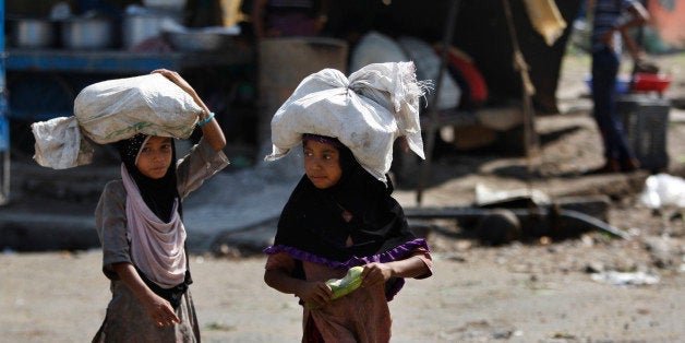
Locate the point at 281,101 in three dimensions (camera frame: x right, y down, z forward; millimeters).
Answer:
(-522, -607, 19578)

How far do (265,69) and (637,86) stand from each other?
554 centimetres

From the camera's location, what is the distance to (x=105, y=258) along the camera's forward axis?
7.72 metres

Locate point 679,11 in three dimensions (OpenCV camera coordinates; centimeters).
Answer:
(725, -344, 4887)

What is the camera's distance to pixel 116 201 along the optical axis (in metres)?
7.94

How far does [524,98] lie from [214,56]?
4.44 meters

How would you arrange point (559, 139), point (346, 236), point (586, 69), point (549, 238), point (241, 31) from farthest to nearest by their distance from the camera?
1. point (586, 69)
2. point (559, 139)
3. point (241, 31)
4. point (549, 238)
5. point (346, 236)

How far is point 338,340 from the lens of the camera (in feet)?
24.4

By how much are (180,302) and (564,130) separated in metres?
18.2

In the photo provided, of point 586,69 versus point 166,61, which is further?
point 586,69

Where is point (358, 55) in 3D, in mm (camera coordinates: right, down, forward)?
(150, -1105, 21578)

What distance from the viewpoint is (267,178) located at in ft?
62.5

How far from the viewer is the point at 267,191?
1856 cm

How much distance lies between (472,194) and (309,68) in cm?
212

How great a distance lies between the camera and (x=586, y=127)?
1044 inches

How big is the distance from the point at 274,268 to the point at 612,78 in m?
14.8

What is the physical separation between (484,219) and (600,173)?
5049mm

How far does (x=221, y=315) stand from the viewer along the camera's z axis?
13062mm

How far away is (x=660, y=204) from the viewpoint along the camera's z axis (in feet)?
67.8

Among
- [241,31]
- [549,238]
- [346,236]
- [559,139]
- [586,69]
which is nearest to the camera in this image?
[346,236]

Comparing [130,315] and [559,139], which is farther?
[559,139]

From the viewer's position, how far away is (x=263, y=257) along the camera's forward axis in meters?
16.0

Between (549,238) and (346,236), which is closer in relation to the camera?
(346,236)
